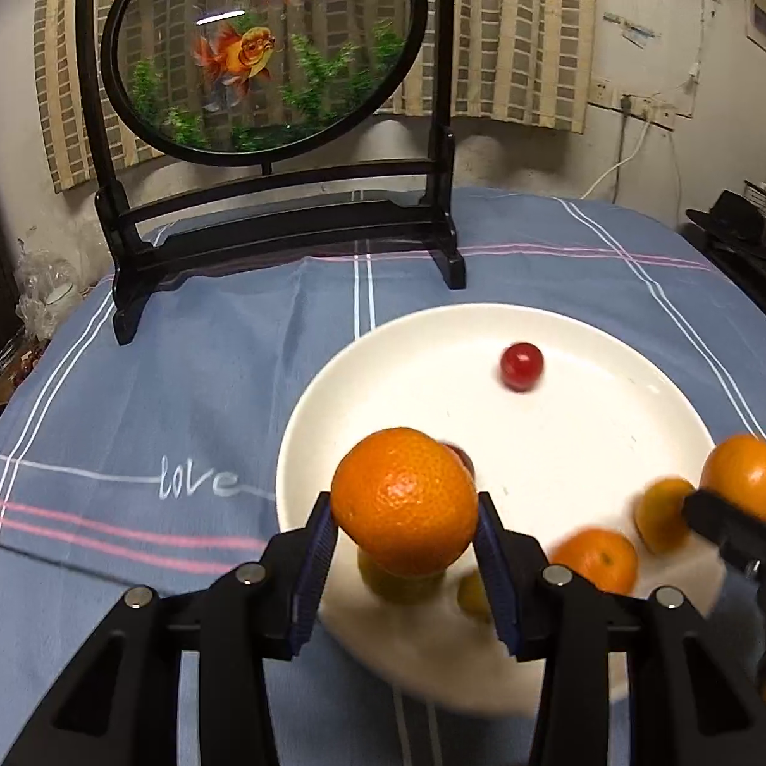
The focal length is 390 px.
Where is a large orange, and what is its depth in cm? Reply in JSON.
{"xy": [403, 495], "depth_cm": 9.5}
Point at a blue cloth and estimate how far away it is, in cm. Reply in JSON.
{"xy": [133, 460], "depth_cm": 21.5}
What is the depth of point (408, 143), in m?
0.83
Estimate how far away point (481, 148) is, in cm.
85.2
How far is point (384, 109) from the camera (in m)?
0.74
